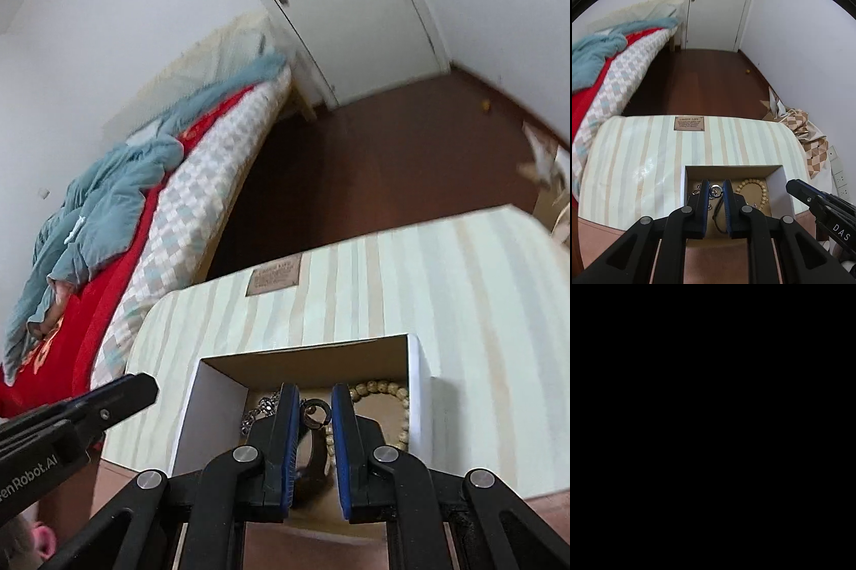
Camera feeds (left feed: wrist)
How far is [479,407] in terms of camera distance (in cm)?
17.9

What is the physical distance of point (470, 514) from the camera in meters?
0.047

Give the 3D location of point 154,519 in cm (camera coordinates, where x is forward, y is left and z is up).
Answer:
(4.8, 2.9, -4.8)

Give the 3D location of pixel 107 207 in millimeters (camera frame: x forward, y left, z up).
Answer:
(713, 463, 209)

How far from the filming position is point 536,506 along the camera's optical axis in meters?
0.113

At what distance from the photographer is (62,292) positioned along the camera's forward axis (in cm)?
73.6

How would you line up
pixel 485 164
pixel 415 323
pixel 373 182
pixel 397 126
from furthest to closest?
pixel 397 126 > pixel 373 182 > pixel 485 164 > pixel 415 323

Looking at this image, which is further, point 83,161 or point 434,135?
point 83,161

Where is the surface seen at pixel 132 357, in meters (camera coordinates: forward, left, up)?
(0.460, 0.251, -0.111)

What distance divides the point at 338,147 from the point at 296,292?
1.406m

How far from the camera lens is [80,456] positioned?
87 mm

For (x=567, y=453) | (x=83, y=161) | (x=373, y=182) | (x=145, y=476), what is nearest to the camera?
(x=145, y=476)

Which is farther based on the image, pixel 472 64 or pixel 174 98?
pixel 174 98

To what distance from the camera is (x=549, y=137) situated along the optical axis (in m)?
0.786

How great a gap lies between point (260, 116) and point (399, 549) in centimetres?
129.0

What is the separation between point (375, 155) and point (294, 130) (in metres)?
0.928

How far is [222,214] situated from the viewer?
0.729 m

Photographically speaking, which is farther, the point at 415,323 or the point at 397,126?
the point at 397,126

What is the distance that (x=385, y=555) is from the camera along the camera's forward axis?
0.481 ft

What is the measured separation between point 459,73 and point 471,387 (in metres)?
2.229

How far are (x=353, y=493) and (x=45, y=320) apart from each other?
40.70 inches

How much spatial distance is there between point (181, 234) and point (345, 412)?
61.3 centimetres

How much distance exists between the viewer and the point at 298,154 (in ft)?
5.593
